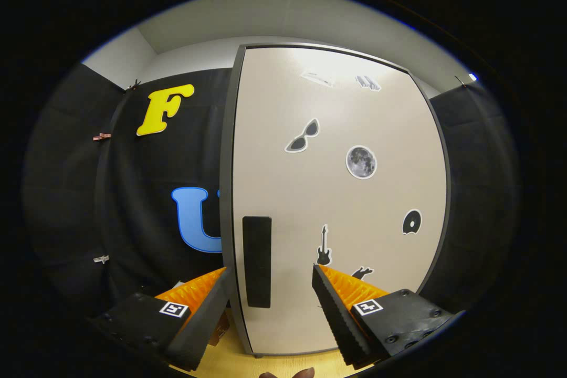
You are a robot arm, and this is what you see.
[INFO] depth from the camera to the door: 19 cm
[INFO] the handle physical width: 3 cm
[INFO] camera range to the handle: 19 cm
